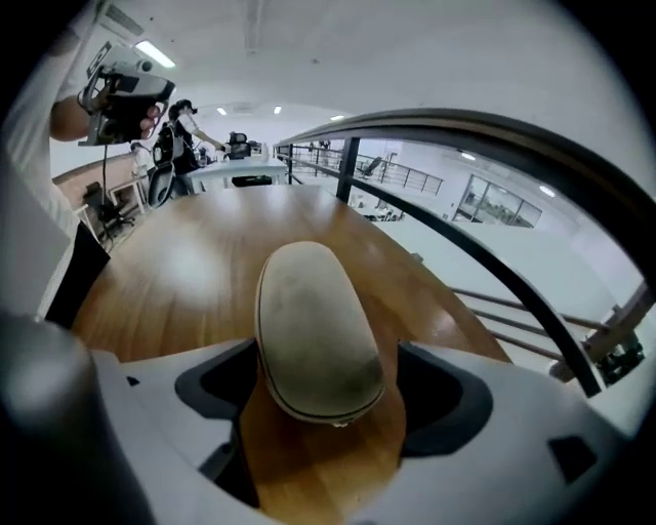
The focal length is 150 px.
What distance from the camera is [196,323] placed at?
4.51 inches

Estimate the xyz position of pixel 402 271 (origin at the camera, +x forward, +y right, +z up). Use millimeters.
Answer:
(219, 113, -9)

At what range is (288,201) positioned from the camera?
0.420m

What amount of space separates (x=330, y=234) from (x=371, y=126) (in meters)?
0.394

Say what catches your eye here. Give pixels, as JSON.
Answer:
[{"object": "case", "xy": [313, 329]}]

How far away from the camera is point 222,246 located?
0.705ft

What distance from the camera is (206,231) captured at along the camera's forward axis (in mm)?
248

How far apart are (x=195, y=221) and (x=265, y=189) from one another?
1.042 feet

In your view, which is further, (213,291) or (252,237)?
(252,237)

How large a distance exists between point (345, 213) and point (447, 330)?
33.3 cm

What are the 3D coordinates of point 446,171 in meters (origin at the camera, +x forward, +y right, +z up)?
(4.520, 4.559, 3.568)

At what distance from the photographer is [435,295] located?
183mm

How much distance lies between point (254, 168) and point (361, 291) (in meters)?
1.331

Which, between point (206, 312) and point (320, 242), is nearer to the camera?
point (206, 312)

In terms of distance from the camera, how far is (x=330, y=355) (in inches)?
3.49

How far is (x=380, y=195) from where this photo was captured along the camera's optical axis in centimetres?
43.4

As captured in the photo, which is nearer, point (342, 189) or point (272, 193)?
point (272, 193)

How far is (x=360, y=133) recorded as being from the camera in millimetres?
431
